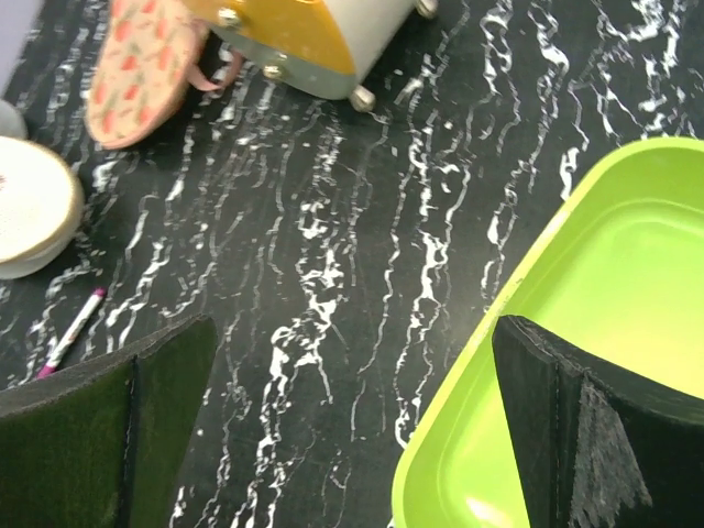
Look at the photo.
How far left or right should I steer the arm to line up with the lime-green plastic tray at (681,270)? Use a full sentence.
The sideways correction needed to align the end effector with the lime-green plastic tray at (681,270) is 25.0 cm right.
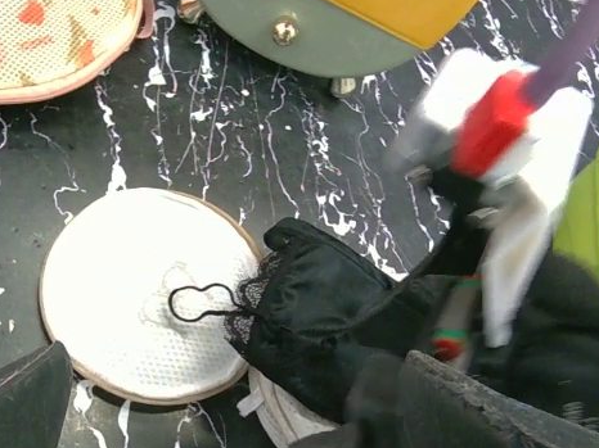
How far left or right should I steer the arm to line up with the laundry bag at (1,40)? Use a full sentence.
The sideways correction needed to align the end effector with the laundry bag at (1,40) is 15.7 cm left.
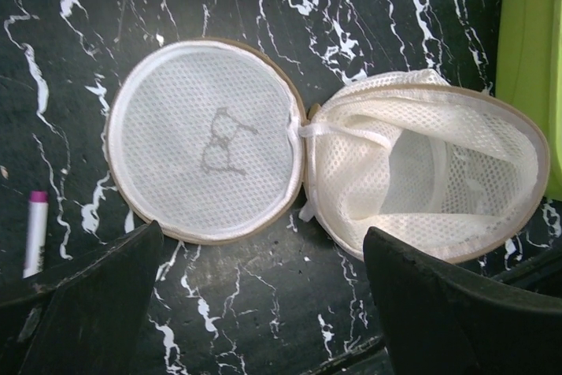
How far left or right should I steer the arm to line up with the lime-green plastic tray at (534,16)? Use a full sentence.
The sideways correction needed to align the end effector with the lime-green plastic tray at (534,16) is 25.8 cm right.
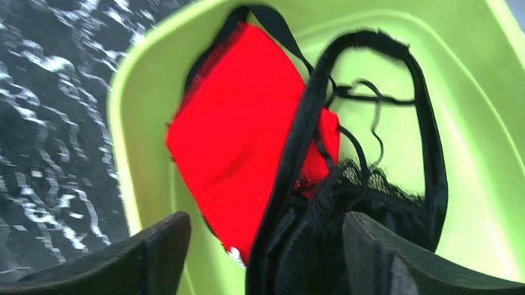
How far left or right should I steer the arm to line up with the lime-green plastic tray at (520,232)? Use a full sentence.
The sideways correction needed to align the end effector with the lime-green plastic tray at (520,232) is 18.5 cm right.
